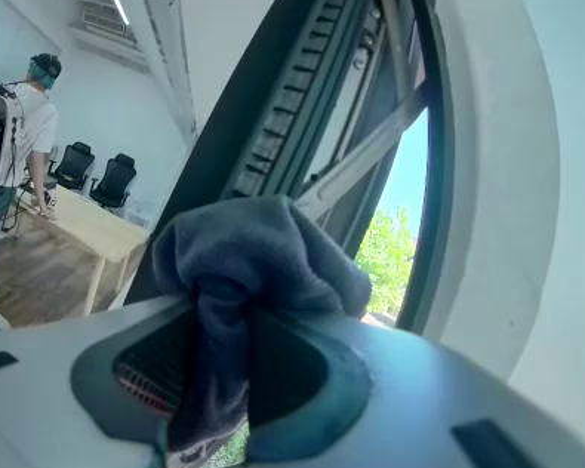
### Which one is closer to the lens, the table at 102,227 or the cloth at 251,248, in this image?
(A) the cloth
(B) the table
A

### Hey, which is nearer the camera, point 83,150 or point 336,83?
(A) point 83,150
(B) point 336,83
B

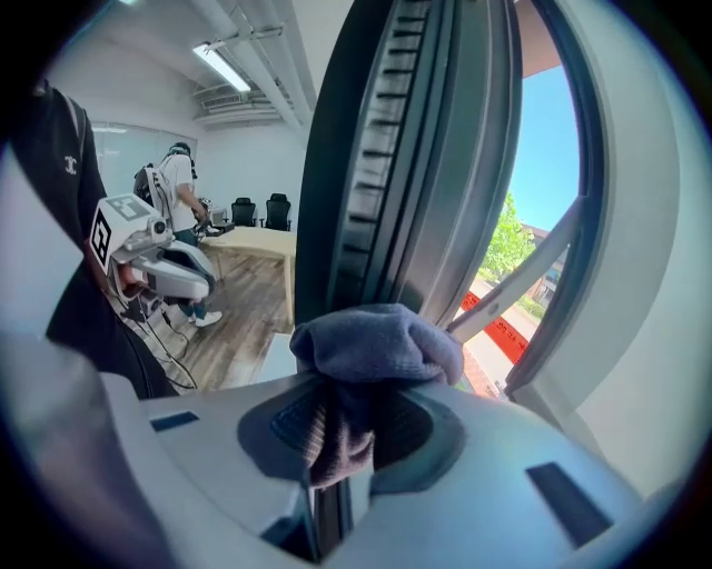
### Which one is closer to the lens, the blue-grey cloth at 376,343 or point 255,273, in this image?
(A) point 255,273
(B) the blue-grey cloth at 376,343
B

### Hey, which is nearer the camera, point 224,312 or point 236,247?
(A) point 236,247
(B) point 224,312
A

